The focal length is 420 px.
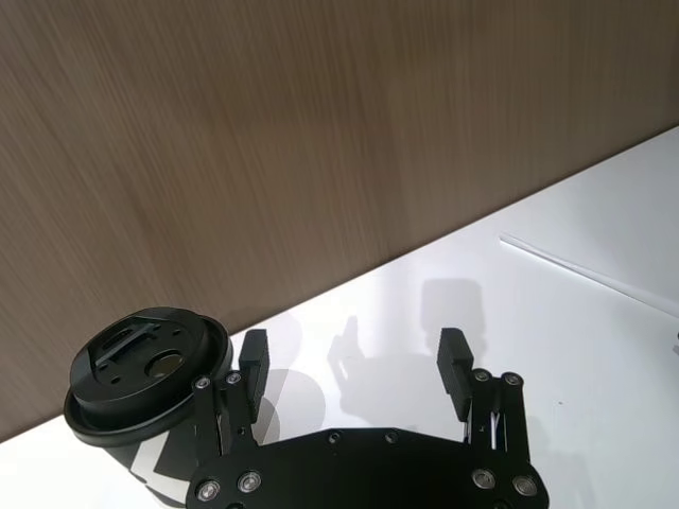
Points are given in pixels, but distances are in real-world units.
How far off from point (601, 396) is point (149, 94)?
367 millimetres

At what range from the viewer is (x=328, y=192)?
15.38 inches

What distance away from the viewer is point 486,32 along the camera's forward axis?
1.322 ft

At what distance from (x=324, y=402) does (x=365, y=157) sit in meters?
0.223

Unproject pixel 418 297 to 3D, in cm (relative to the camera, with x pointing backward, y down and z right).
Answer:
(-38.4, 3.7, 7.4)

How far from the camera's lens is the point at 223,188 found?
13.63 inches

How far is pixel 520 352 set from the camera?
30.5 centimetres

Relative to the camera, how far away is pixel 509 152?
1.564 feet

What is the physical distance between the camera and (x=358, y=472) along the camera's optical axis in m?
0.115

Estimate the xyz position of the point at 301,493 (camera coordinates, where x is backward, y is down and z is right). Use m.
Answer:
(-0.109, 0.063, -0.010)

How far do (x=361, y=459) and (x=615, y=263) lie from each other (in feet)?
1.162

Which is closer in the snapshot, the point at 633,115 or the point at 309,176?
the point at 309,176

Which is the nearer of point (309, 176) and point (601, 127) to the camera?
point (309, 176)

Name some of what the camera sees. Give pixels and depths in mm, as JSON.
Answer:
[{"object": "small black lidded paper cup", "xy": [143, 371], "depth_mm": 208}]

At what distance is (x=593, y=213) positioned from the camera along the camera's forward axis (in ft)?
1.478

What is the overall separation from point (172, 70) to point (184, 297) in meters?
0.184

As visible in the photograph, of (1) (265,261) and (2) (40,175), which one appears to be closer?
(2) (40,175)

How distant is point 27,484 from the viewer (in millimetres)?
299
